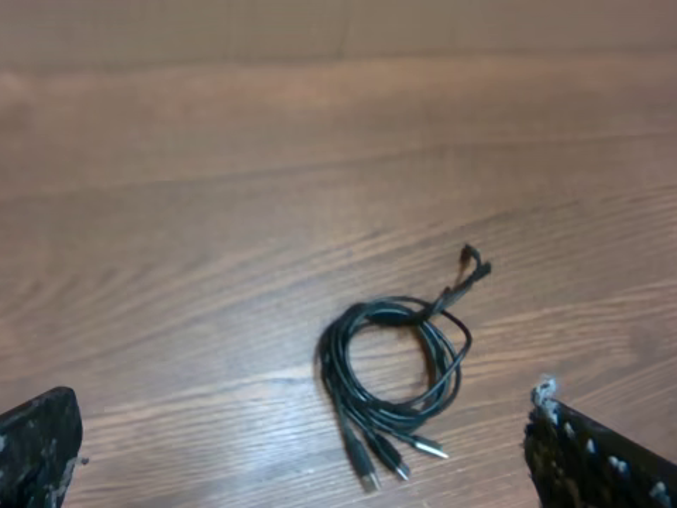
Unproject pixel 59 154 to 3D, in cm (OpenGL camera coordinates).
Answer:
(-27.8, 9.9, -43.7)

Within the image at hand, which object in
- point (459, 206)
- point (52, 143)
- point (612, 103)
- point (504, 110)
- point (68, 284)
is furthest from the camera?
point (612, 103)

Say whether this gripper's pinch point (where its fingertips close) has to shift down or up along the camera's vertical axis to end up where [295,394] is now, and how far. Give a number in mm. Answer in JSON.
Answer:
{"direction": "down", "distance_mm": 87}

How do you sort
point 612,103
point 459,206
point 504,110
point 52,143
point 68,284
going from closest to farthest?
point 68,284 → point 52,143 → point 459,206 → point 504,110 → point 612,103

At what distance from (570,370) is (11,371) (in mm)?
504

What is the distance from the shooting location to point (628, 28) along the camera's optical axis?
28.41 inches

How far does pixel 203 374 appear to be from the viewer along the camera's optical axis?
38.1cm

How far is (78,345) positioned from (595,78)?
75.3 centimetres

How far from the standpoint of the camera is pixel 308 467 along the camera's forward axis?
36.9 cm

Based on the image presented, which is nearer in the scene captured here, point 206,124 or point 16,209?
point 16,209

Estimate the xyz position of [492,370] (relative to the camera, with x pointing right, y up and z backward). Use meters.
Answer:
(0.146, -0.111, -0.446)

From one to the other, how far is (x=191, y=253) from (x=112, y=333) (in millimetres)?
99

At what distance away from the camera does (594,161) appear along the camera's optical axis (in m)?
0.609

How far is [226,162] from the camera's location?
1.570 feet

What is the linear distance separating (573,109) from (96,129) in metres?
0.606

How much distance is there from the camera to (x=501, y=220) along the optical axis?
0.529 meters

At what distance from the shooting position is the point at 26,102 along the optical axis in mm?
454

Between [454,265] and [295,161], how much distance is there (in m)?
0.203

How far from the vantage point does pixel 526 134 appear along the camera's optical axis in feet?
1.973

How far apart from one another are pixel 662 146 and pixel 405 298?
0.473 meters

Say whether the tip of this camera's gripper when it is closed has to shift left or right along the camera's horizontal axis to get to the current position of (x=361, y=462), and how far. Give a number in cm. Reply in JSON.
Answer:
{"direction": "right", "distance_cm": 2.6}

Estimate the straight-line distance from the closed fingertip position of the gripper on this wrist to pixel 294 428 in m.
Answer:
0.307

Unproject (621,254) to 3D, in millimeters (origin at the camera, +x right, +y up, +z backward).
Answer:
(327, -1, -549)

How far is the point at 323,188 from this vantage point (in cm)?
49.2

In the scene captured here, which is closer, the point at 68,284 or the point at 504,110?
the point at 68,284

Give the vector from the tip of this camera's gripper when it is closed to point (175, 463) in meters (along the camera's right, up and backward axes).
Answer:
(-0.120, -0.129, -0.252)

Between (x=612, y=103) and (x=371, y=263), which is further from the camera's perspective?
(x=612, y=103)
